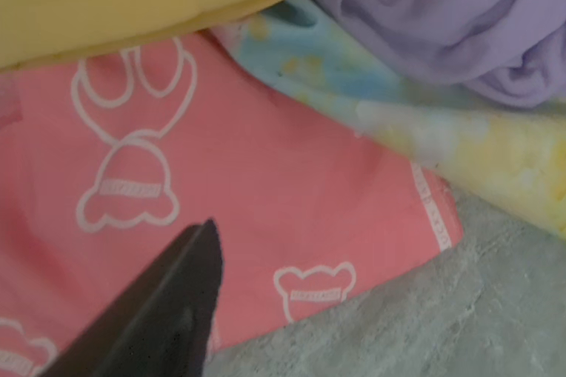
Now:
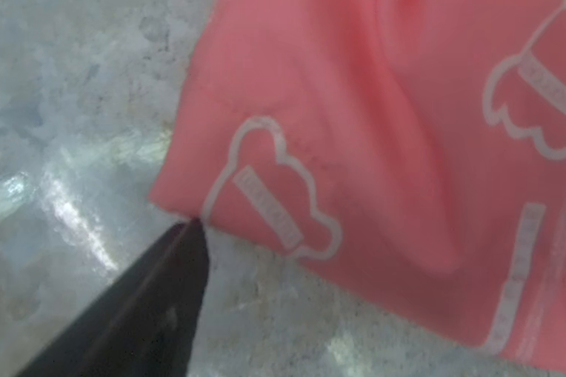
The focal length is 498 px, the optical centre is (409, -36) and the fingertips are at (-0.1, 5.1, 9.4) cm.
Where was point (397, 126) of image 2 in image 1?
[52, 262]
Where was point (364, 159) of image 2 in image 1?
[42, 294]
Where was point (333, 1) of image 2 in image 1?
out of view
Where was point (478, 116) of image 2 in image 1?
[79, 230]
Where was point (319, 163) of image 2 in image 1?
[17, 312]
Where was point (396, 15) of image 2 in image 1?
[29, 201]
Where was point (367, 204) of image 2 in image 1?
[57, 317]
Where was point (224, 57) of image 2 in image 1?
out of view
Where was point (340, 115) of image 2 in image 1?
[15, 277]
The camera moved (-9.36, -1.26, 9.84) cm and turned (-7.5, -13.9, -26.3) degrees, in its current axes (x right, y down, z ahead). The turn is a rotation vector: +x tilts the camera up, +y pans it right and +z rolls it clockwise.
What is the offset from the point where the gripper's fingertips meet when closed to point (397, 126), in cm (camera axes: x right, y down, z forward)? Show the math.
Match in image 1: (52, 262)
Lens distortion: small
Corrected for the turn = (52, 262) rotated by (7.5, 13.9, 26.3) degrees = (157, 20)
Parallax in x = 157 - 397 = -240 px
Pixels from centre = 157 - 409 = -252 px
Depth = (focal length * move right - pixels from centre * move ahead) / parallax = (498 * (-9.36) - (-252) * 9.84) / (-240) = (-4661.28 - (-2479.68)) / (-240) = -2181.6 / (-240) = 9.1 cm
Right of the camera: about -0.2 cm
Down from the camera: about 2.8 cm
From the fingertips = (right, down, depth) - fingertips = (-0.2, 2.8, 9.1) - (-0.1, 5.1, 9.4) = (-0.1, -2.3, -0.3) cm
Would closing now pinch that exact spot? no
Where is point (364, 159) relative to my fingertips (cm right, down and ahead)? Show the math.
Match in image 1: (42, 294)
Lens distortion: small
Corrected for the turn = (42, 294) rotated by (7.5, 13.9, 26.3) degrees = (142, 39)
Parallax in x = 142 - 364 = -222 px
Pixels from centre = 142 - 409 = -267 px
Depth = (focal length * move right - pixels from centre * move ahead) / parallax = (498 * (-9.36) - (-267) * 9.84) / (-222) = (-4661.28 - (-2627.28)) / (-222) = -2034 / (-222) = 9.2 cm
Right of the camera: about -0.8 cm
Down from the camera: about 3.3 cm
From the fingertips = (right, down, depth) - fingertips = (-0.8, 3.3, 9.2) - (-0.1, 5.1, 9.4) = (-0.7, -1.8, -0.2) cm
Would closing now pinch that exact spot? maybe
